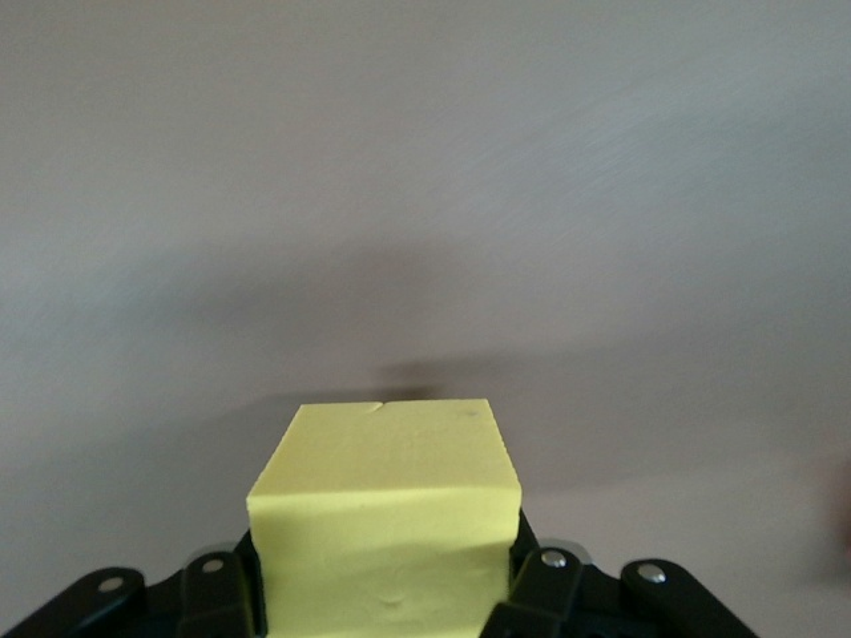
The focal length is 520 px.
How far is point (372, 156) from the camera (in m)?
0.193
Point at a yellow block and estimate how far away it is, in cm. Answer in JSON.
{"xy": [386, 504], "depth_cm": 11.5}
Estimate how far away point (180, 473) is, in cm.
21.3
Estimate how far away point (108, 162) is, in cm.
19.1
